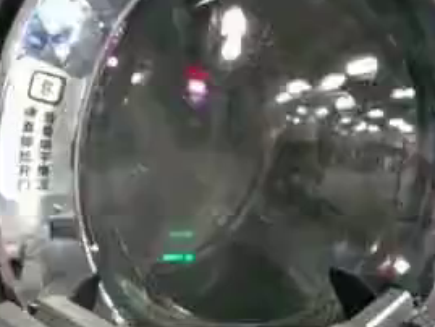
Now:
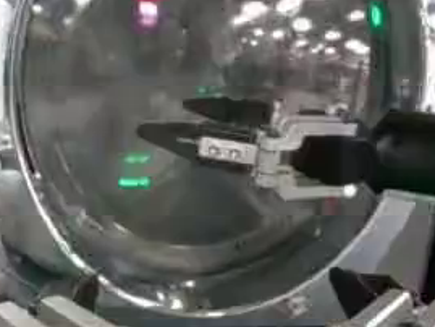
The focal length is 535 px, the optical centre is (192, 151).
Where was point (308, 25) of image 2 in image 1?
[351, 103]
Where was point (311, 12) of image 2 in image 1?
[354, 90]
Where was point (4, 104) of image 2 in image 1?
[69, 174]
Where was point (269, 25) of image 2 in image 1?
[312, 103]
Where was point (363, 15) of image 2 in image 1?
[406, 94]
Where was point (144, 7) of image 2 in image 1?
[193, 85]
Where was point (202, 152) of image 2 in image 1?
moved
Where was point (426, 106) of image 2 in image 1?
out of view
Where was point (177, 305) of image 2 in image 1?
out of view
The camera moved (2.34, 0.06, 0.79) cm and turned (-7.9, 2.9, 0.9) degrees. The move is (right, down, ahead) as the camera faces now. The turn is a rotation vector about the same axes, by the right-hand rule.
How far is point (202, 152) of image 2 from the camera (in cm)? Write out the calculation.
Same point in image 1: it moved, so can't triangulate
Depth ≈ 25.4 cm
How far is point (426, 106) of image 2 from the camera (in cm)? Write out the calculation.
Same point in image 1: out of view, so can't triangulate
Depth ≈ 55.6 cm
